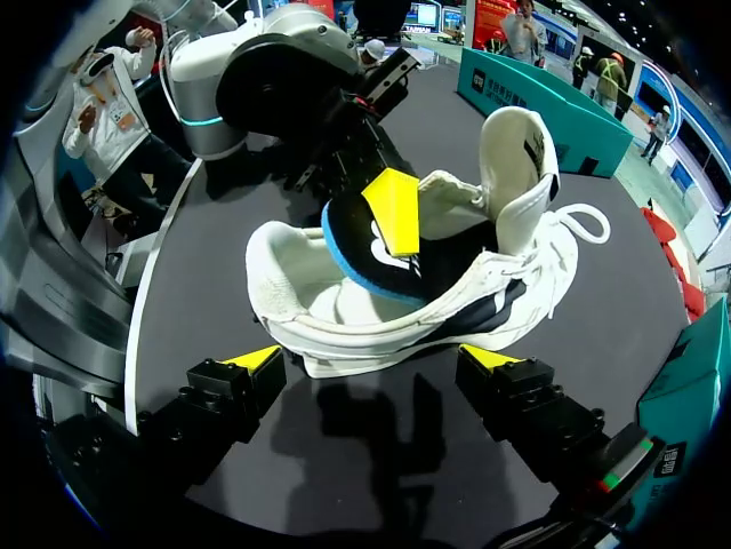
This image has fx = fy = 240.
> From where this photo was taken, how far away is pixel [240, 366], in cm? A rough figure will do. Say it as you would aloud.
seven centimetres
> Pixel [350, 162] — depth, in cm? A rough figure will do. Say it as you would aloud.
thirteen centimetres
> I'd like to know which is nearer the camera: pixel [278, 182] or pixel [209, 380].
pixel [209, 380]
> Which sits closer to the camera, pixel [548, 347] or pixel [385, 157], in this frame?
pixel [385, 157]
> Are the camera and pixel [270, 209] separated by more than 40 centimetres? Reply YES or NO.
NO
> What is the direct line distance between pixel [270, 209] and pixel [350, 162], in cm? A rough figure will do. Say it as you would aloud.
nineteen centimetres
> Measure the straight-line distance from pixel [209, 380] to pixel [385, 157]. Answer in cm. A rough figure will do. Say it as you would aloud.
twelve centimetres
> how far apart pixel [240, 366] and pixel [278, 182]
Answer in cm. A rough figure will do. Say it as you would aloud.
twenty-nine centimetres
